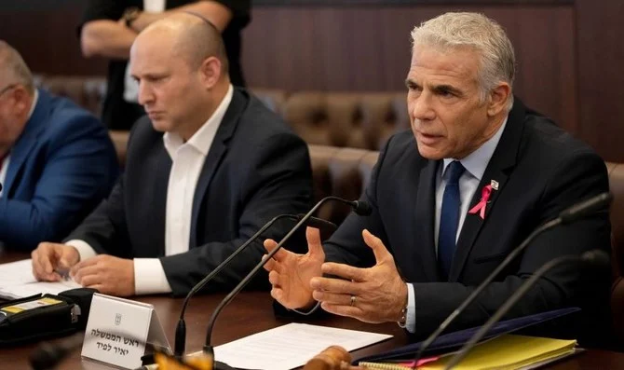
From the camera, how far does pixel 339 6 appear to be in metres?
13.1

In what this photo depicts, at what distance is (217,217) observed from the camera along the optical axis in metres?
7.16

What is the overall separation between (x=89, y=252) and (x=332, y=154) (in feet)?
2.98

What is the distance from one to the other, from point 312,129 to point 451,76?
516 cm

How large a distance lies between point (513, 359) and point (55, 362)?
1285 mm

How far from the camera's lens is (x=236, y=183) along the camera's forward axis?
7049 millimetres

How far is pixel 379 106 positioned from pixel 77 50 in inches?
280

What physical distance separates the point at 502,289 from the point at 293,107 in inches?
221

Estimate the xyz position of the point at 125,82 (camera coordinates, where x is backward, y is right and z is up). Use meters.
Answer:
(-10.93, -0.94, 0.51)

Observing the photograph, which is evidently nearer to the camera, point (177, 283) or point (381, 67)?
point (177, 283)

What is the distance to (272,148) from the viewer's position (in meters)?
7.06

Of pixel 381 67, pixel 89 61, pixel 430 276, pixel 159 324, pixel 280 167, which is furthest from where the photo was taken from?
pixel 89 61

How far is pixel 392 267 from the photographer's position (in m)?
5.00

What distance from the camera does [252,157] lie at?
23.1 feet

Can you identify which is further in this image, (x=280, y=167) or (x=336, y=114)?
(x=336, y=114)

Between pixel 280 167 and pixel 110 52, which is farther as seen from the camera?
pixel 110 52

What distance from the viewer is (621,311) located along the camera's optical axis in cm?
610

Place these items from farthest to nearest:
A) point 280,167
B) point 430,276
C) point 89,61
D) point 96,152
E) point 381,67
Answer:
1. point 89,61
2. point 381,67
3. point 96,152
4. point 280,167
5. point 430,276

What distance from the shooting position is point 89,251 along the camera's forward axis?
293 inches

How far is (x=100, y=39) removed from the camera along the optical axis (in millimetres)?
10330

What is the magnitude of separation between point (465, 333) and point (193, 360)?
2.30 ft

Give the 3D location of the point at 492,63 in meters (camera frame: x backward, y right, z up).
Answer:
(-5.66, 0.47, 0.31)

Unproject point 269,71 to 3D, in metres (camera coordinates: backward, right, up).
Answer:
(-14.16, -0.28, 0.74)
